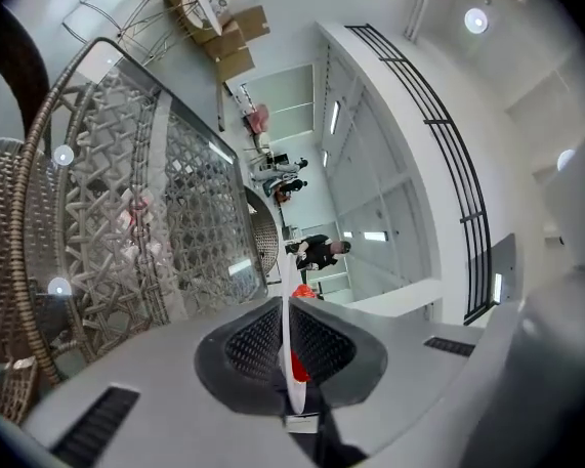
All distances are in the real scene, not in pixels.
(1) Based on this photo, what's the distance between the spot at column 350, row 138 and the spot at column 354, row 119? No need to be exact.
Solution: 0.6 m
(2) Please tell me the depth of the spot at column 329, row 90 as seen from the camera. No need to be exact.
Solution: 3.2 m
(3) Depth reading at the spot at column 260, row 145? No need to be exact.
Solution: 4.4 m
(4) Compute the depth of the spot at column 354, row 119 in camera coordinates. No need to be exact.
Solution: 2.7 m
